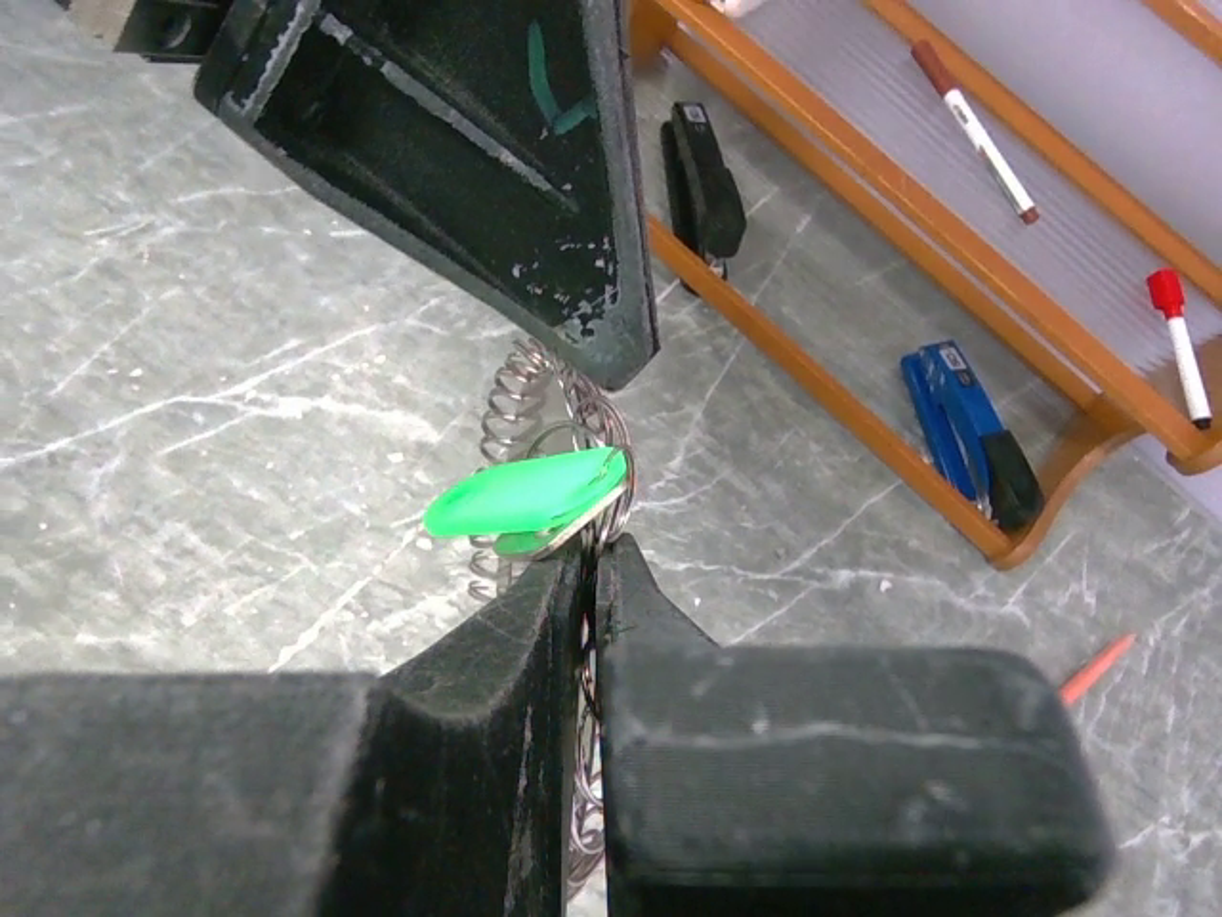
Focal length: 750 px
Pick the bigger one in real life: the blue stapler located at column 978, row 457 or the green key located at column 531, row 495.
The blue stapler.
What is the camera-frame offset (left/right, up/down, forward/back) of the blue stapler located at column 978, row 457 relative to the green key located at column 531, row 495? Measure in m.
Right 0.270m, then up 0.005m, then forward 0.398m.
